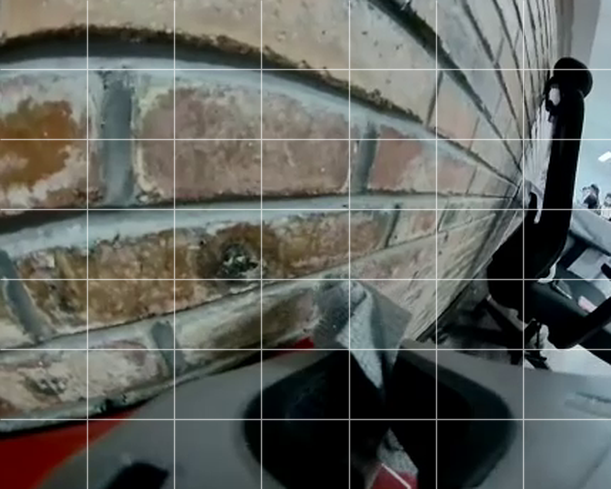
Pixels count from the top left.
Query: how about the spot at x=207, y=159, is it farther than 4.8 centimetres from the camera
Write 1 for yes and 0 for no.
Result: 1
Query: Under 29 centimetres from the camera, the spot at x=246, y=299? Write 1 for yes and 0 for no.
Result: 1
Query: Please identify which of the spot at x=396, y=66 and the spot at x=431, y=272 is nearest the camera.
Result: spot at x=396, y=66
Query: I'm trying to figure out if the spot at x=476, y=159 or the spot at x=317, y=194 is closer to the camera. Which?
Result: spot at x=317, y=194
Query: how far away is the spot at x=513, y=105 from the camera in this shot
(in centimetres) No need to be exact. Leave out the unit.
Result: 22
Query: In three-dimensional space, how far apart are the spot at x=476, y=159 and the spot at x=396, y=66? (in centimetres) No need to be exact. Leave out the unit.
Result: 22
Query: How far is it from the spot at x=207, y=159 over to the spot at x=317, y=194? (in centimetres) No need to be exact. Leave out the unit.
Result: 6
